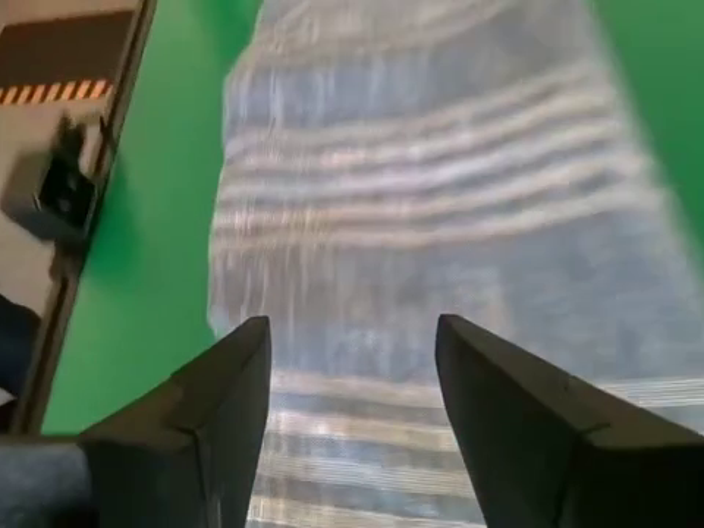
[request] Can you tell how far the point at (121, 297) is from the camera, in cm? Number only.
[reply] 26.1
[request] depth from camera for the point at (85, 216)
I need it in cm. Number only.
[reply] 27.9
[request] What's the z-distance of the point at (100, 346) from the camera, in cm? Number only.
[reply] 24.7
